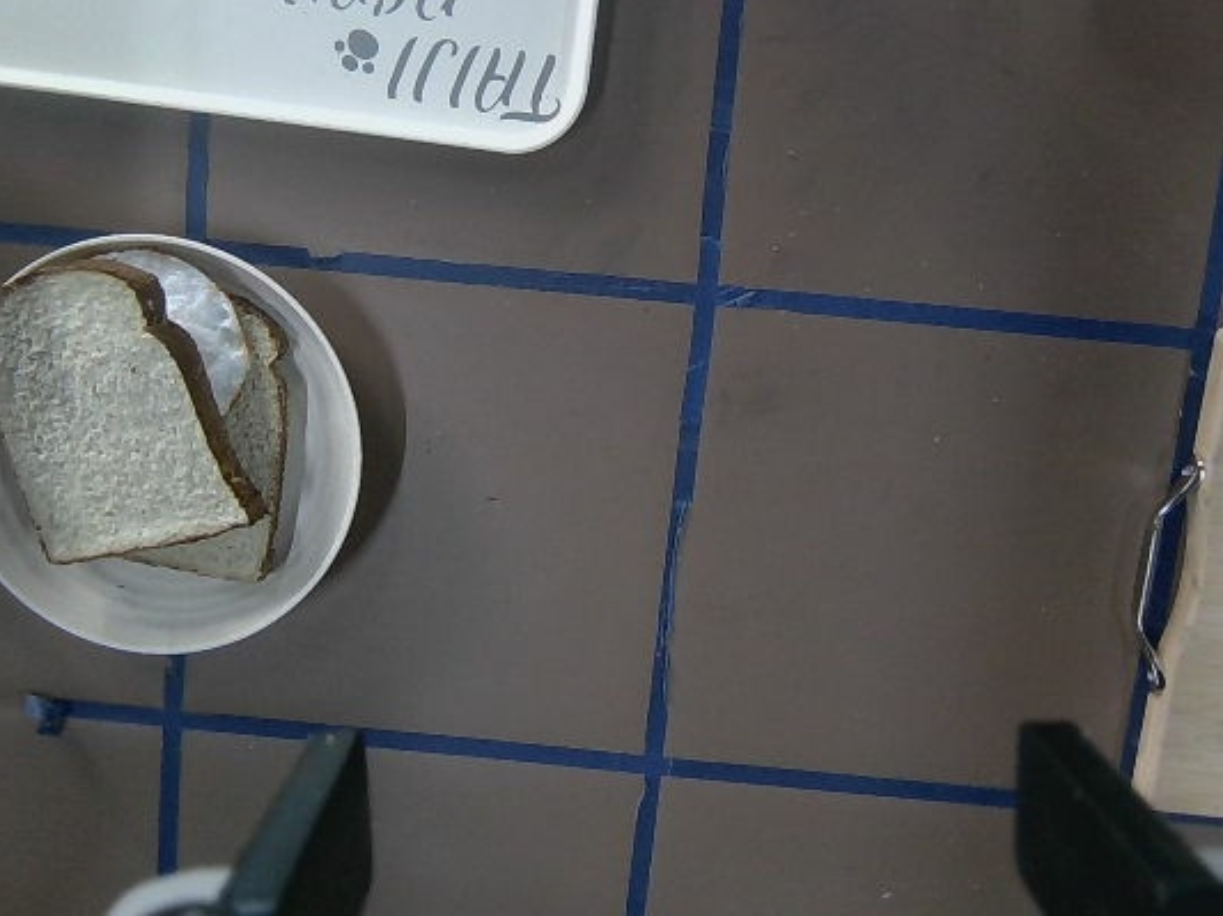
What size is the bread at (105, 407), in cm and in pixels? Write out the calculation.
Actual size ≈ 13.4 cm
Opposite edges: (49, 269), (162, 545)
Size in the image = sqrt((162 - 49)^2 + (545 - 269)^2) = 298 px
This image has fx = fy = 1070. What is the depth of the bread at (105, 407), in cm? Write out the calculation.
Depth = focal length * actual size / size in the image = 1070 * 13.4 / 298 = 48.1 cm
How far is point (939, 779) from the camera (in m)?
0.54
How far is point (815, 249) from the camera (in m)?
0.50
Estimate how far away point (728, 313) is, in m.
0.51
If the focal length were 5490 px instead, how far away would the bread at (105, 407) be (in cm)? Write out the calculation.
Depth = focal length * actual size / size in the image = 5490 * 13.4 / 298 = 246.9 cm
